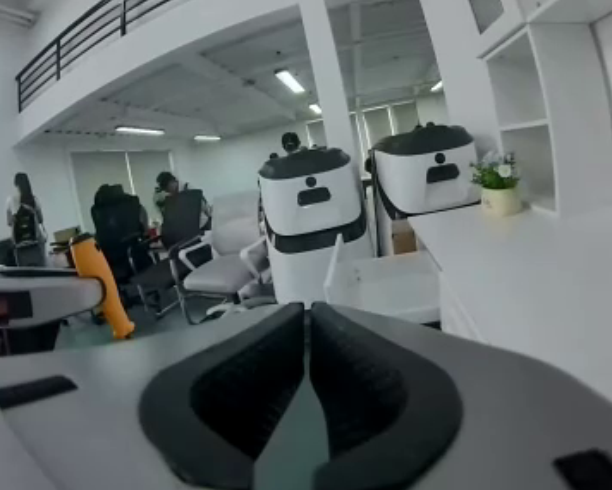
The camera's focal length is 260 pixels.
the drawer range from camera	0.9 metres
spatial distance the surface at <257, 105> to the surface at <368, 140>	2.5 metres
